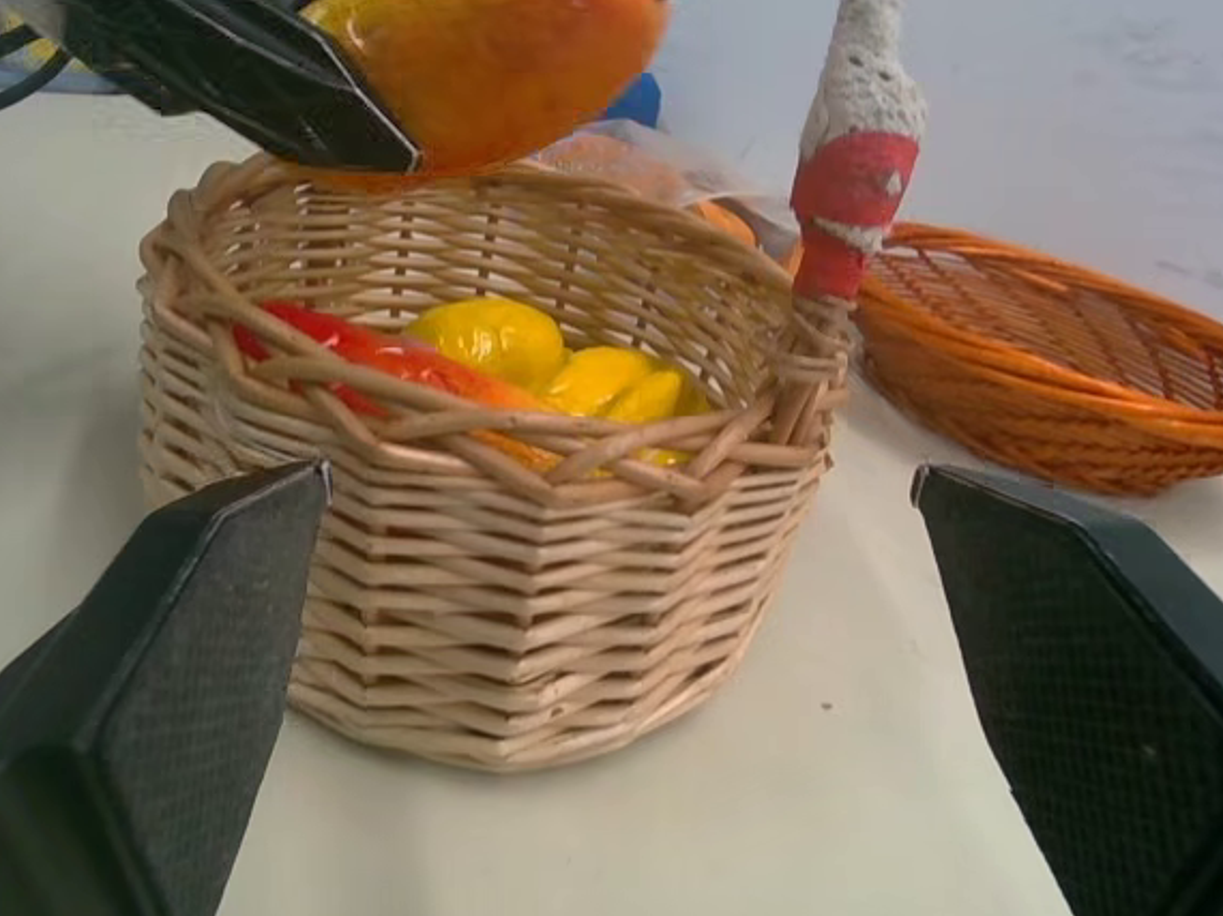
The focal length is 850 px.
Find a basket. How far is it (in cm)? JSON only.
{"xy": [509, 616], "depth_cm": 18.9}
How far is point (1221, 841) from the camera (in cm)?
6.0
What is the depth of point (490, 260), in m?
0.346
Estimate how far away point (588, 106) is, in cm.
20.2
